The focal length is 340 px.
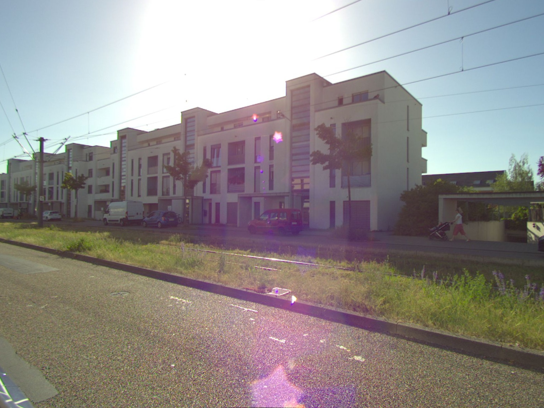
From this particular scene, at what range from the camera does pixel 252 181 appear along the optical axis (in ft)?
110

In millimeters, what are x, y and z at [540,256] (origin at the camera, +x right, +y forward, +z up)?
(9341, 12087, -1794)

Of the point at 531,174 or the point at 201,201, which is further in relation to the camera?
the point at 531,174

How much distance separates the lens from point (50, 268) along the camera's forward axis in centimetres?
848

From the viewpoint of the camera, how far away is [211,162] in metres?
37.5

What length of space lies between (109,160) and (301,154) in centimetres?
3807

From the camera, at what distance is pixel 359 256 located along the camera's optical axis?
37.6 ft

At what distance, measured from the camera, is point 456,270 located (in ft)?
29.3

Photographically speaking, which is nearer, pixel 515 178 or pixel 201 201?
pixel 201 201

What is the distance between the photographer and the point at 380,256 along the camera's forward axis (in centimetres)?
1172

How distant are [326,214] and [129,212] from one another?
19513mm

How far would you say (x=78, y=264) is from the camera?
344 inches

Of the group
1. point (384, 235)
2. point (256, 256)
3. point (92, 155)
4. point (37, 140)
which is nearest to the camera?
point (256, 256)

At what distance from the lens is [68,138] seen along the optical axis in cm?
2792

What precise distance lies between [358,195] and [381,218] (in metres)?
2.41

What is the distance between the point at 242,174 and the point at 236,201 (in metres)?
3.31

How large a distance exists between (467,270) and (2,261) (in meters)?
12.6

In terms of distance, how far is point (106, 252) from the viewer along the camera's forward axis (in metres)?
9.69

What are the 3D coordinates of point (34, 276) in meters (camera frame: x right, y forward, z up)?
(-5.22, 7.32, -1.55)

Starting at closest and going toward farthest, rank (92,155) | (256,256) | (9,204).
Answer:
1. (256,256)
2. (92,155)
3. (9,204)

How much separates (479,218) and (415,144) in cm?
936

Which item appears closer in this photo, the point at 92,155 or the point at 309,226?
the point at 309,226

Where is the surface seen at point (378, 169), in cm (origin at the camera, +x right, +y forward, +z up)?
(806, 2587, 256)
